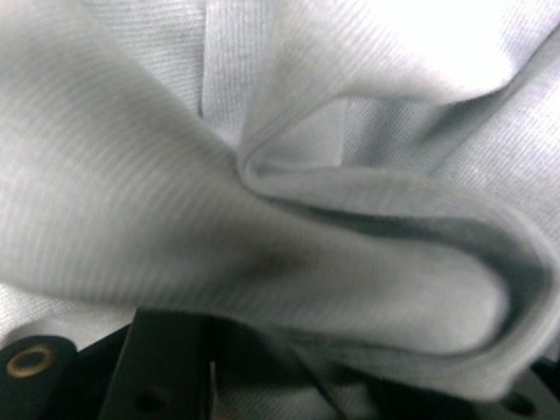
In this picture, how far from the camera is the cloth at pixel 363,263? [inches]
It's 2.8 in away.
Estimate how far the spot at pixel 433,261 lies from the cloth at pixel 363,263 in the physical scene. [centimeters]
Straight line: 1.2 cm.
